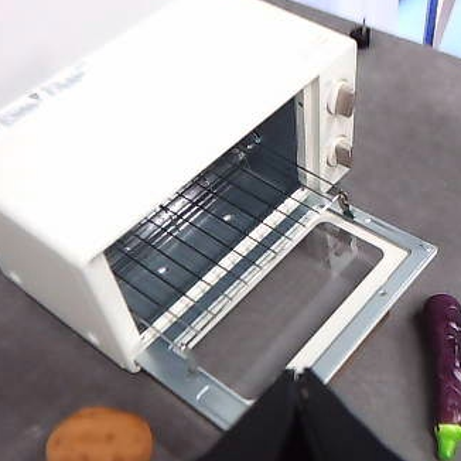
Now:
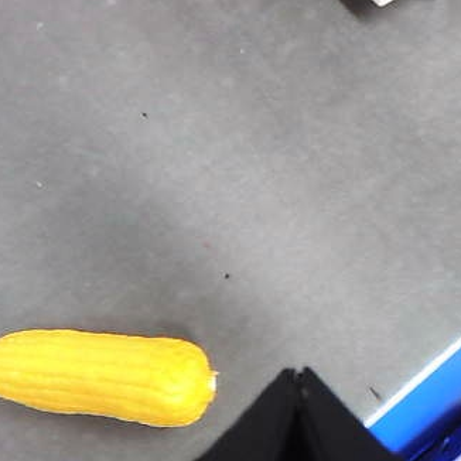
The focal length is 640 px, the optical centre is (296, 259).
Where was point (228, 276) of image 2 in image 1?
out of view
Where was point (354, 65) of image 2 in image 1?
out of view
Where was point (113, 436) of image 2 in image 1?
out of view
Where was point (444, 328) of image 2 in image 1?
out of view
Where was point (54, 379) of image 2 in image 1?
out of view
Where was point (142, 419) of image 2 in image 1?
out of view
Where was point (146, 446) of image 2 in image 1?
out of view
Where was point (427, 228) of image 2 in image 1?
out of view
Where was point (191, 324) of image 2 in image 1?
out of view
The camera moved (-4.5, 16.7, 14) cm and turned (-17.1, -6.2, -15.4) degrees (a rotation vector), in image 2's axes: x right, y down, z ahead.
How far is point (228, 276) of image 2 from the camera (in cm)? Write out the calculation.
Same point in image 1: out of view, so can't triangulate
Depth by eye ≈ 40.7 cm
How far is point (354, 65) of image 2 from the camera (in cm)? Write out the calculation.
Same point in image 1: out of view, so can't triangulate
Depth by eye ≈ 46.4 cm
